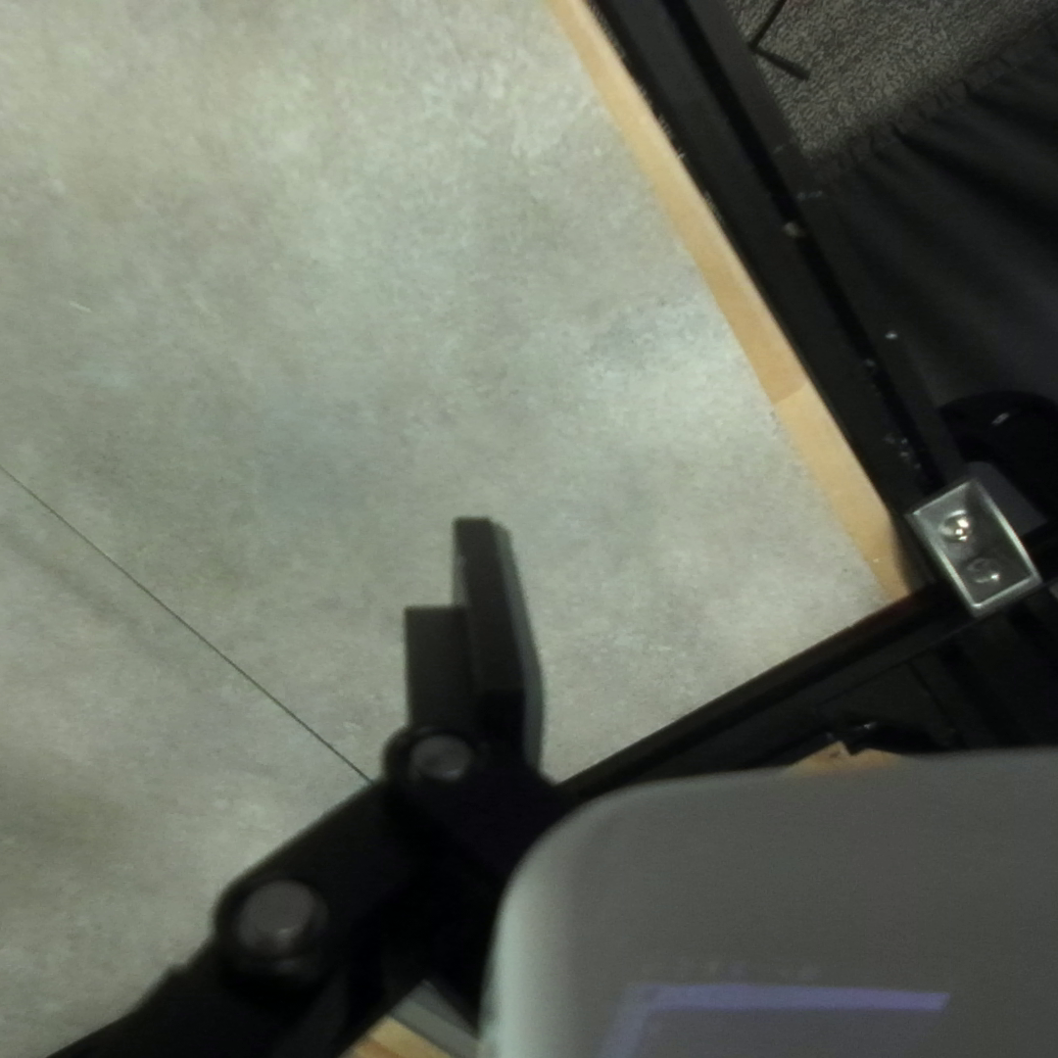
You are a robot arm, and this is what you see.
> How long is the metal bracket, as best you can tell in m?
0.035 m.
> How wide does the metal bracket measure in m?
0.020 m.
